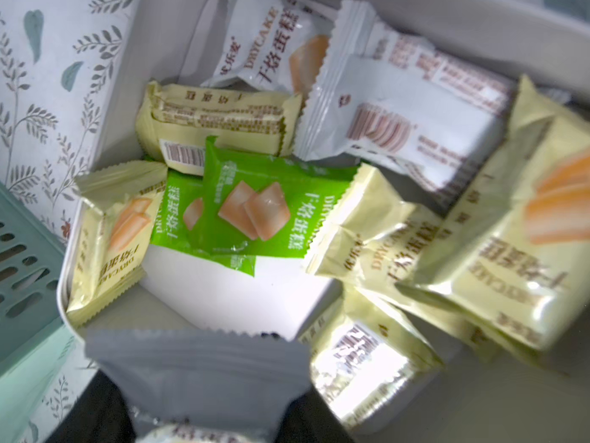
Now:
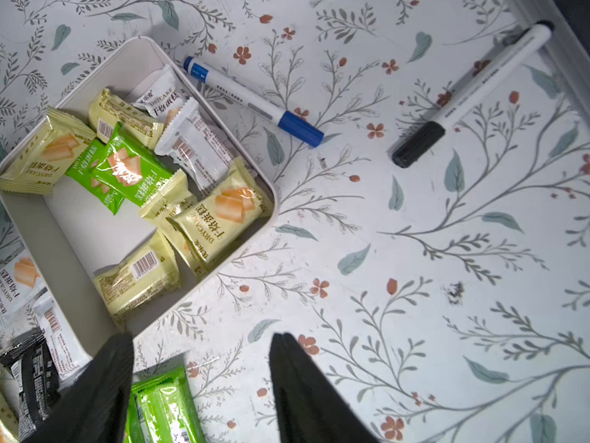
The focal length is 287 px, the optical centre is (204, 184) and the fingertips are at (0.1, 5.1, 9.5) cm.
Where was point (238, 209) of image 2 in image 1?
[587, 208]
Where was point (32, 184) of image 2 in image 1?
[114, 286]
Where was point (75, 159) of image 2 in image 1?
[155, 219]
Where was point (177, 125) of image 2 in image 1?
[333, 81]
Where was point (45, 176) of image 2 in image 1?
[126, 265]
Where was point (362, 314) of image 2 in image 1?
out of view
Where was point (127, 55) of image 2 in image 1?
out of view
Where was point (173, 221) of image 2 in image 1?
[424, 291]
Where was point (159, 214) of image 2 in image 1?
[355, 266]
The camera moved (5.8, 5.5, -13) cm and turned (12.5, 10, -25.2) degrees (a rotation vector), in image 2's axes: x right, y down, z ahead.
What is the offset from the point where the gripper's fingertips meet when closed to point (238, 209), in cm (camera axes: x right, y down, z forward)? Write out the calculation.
Same point in image 1: (587, 208)
Lens distortion: small
Corrected for the turn = (587, 208) rotated by (-12.5, -10, 25.2) degrees = (449, 400)
Parallax in x = 449 - 238 = 211 px
Pixels from centre = 449 - 204 = 245 px
Depth = (focal length * move right - pixels from centre * move ahead) / parallax = (287 * 5.8 - 245 * (-13)) / 211 = (1664.6 - (-3185)) / 211 = 4849.6 / 211 = 23.0 cm
Right of the camera = (x - centre x) * depth / focal length = (238 - 204) * 23.0 / 287 = 2.7 cm
Down from the camera = (y - centre y) * depth / focal length = (209 - 184) * 23.0 / 287 = 2.0 cm
From the fingertips = (right, down, depth) - fingertips = (2.7, 2.0, 23.0) - (0.1, 5.1, 9.5) = (2.6, -3.1, 13.5) cm
Between the fingers? no
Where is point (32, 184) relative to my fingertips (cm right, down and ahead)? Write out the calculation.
Same point in image 1: (114, 286)
Lens distortion: small
Corrected for the turn = (114, 286) rotated by (-12.5, -10, 25.2) degrees = (-14, 303)
Parallax in y = 303 - 184 = 119 px
Pixels from centre = 303 - 184 = 119 px
Depth = (focal length * move down - pixels from centre * move ahead) / parallax = (287 * 5.5 - 119 * (-13)) / 119 = (1578.5 - (-1547)) / 119 = 3125.5 / 119 = 26.3 cm
Right of the camera = (x - centre x) * depth / focal length = (32 - 204) * 26.3 / 287 = -15.8 cm
Down from the camera = (y - centre y) * depth / focal length = (184 - 184) * 26.3 / 287 = 0.0 cm
From the fingertips = (right, down, depth) - fingertips = (-15.8, 0.0, 26.3) - (0.1, 5.1, 9.5) = (-15.9, -5.1, 16.8) cm
Between the fingers? no
